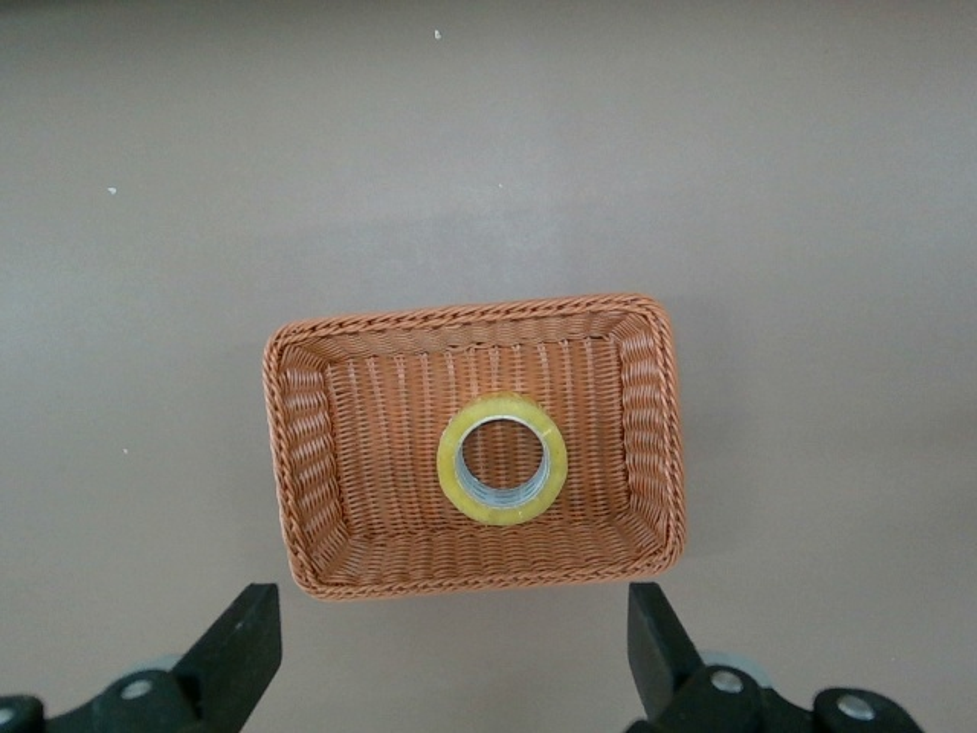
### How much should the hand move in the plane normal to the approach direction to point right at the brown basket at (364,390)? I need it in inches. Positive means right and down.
-4.4, -0.5

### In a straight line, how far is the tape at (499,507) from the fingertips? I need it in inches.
13.9

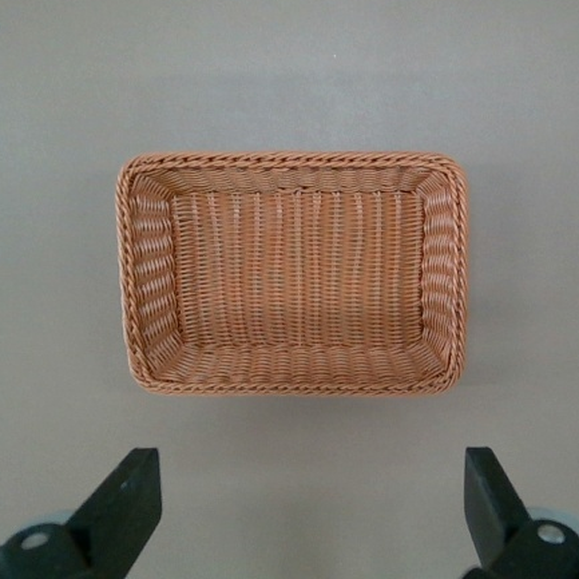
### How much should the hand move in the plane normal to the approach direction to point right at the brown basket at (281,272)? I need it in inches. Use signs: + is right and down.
-2.5, -0.7

